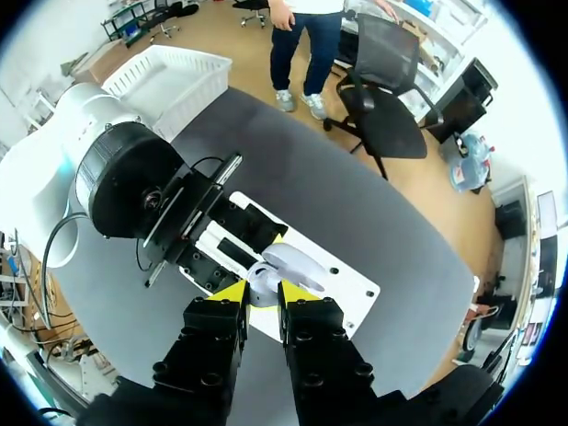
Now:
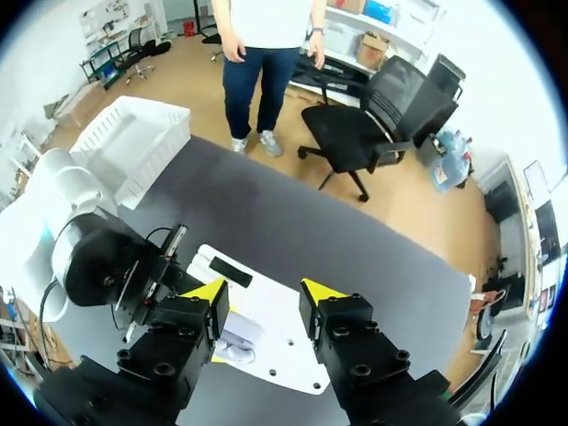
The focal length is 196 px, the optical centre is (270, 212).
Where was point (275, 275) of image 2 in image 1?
[307, 232]
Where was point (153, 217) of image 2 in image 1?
hidden
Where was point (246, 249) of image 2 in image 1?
[280, 203]
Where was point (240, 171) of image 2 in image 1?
[279, 126]
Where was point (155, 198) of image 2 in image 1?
[186, 141]
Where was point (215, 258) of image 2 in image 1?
[250, 205]
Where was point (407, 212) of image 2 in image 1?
[421, 202]
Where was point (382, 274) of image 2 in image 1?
[403, 250]
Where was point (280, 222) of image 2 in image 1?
[316, 181]
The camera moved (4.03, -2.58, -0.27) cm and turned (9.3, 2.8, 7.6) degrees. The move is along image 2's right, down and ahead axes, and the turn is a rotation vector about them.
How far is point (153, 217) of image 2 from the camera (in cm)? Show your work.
Same point in image 1: hidden, so can't triangulate
Estimated depth ≈ 32.8 cm
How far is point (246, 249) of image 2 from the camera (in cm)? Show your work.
Same point in image 1: (280, 203)
Lens distortion: small
Corrected for the turn = (280, 203) rotated by (-9.3, -2.8, -7.6) degrees = (271, 234)
Disparity in x = 271 − 246 = 25 px
Pixels from centre = 271 − 270 = 1 px
Depth = (focal length × move right − pixels from centre × move ahead) / disparity = (196 × 4.03 − 1 × (-0.27)) / 25 = (789.88 − (-0.27)) / 25 = 790.15 / 25 = 31.6 cm
